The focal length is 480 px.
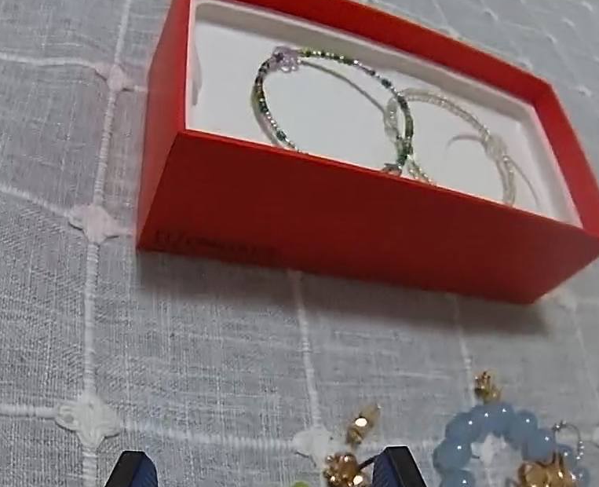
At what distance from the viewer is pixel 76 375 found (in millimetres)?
150

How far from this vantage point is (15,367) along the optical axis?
0.470 feet

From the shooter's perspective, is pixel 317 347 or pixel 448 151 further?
pixel 448 151

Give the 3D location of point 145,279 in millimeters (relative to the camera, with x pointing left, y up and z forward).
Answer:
(49, -11, 180)

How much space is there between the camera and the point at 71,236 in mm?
175

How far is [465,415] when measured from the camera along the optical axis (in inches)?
7.93

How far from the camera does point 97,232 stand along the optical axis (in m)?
0.18

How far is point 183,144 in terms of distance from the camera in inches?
5.81

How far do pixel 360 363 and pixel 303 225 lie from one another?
52mm

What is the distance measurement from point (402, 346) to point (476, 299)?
5.1 cm

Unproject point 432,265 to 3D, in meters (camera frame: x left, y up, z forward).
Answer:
(-0.050, -0.008, 0.214)

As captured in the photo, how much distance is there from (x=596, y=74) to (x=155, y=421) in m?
0.50

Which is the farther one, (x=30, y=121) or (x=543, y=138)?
(x=543, y=138)

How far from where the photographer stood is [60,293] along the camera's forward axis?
16.2 centimetres

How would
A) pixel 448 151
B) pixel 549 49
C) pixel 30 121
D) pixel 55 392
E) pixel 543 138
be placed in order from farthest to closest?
pixel 549 49, pixel 543 138, pixel 448 151, pixel 30 121, pixel 55 392

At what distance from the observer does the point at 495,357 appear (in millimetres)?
226

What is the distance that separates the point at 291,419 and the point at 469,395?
0.08 metres
